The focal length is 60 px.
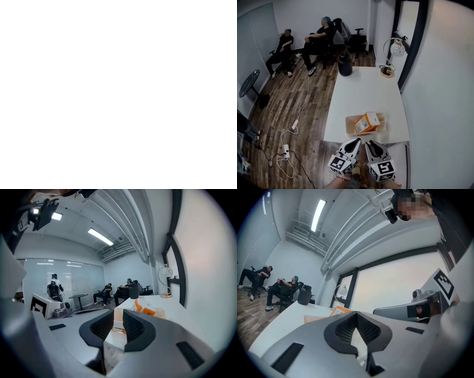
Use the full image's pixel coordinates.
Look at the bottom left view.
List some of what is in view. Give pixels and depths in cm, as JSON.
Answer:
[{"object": "tissue pack", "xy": [146, 306], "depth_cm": 17.4}, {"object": "holder", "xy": [120, 324], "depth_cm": 18.2}]

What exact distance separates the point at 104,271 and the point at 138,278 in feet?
8.056

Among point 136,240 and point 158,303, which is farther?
point 136,240

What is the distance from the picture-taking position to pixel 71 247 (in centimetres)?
212.8

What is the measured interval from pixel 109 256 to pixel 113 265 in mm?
726

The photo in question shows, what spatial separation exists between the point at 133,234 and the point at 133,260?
1399 mm

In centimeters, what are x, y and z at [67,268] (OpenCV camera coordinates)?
(-240.6, -67.6, 207.9)

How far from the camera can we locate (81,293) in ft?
8.344

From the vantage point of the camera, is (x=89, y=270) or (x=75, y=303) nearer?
(x=75, y=303)

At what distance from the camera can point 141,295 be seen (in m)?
2.401

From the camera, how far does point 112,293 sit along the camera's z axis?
3.751m

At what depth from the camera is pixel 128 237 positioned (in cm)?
104.5

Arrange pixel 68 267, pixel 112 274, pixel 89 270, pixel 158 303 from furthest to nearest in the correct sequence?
pixel 112 274 → pixel 89 270 → pixel 68 267 → pixel 158 303

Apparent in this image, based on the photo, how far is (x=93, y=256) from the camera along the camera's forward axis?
328.9cm

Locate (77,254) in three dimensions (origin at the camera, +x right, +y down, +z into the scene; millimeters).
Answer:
(-2230, -1561, 2445)

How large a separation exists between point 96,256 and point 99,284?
1965 millimetres

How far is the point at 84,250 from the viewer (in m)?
2.768

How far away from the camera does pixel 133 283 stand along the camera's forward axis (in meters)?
0.772
